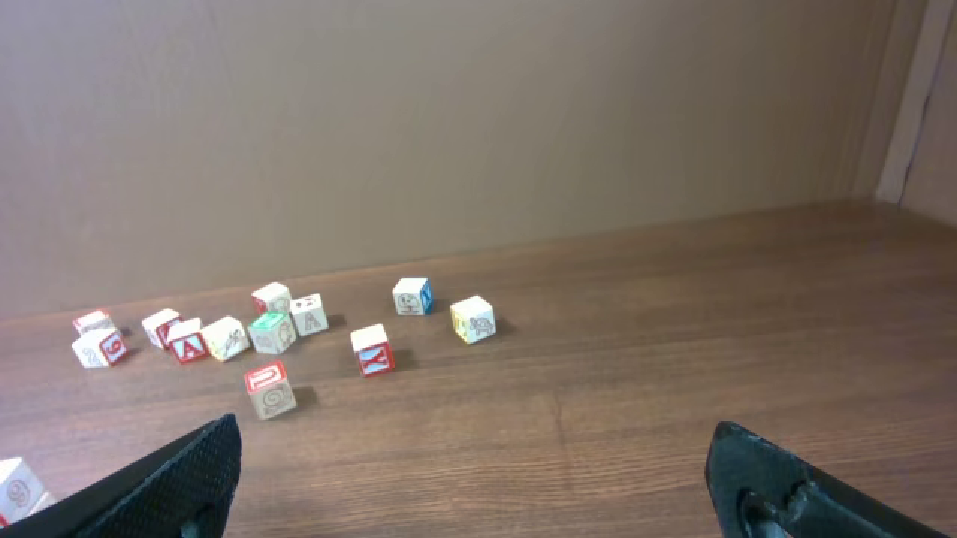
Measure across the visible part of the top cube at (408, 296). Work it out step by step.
Physical size ~ 3.9 cm
Edges: (394, 296), (431, 296)
Size in pixels = 431 - 394 = 37 px
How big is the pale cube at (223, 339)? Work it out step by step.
Physical size ~ 3.8 cm
Edges: (207, 348), (243, 329)
Size in pixels = sqrt((243 - 207)**2 + (348 - 329)**2) = 41 px
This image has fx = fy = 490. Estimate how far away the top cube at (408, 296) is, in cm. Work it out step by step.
Distance from the camera = focal length * physical size / size in pixels = 490 * 3.9 / 37 = 51.6 cm
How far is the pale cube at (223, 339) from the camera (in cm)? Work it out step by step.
Distance from the camera = focal length * physical size / size in pixels = 490 * 3.8 / 41 = 45.4 cm
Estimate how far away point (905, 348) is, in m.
0.368
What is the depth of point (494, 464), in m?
0.323
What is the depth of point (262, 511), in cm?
31.4
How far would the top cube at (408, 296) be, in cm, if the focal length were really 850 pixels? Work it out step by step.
Distance from the camera = focal length * physical size / size in pixels = 850 * 3.9 / 37 = 89.6 cm
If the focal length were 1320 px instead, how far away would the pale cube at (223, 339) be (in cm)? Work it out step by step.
Distance from the camera = focal length * physical size / size in pixels = 1320 * 3.8 / 41 = 122.3 cm
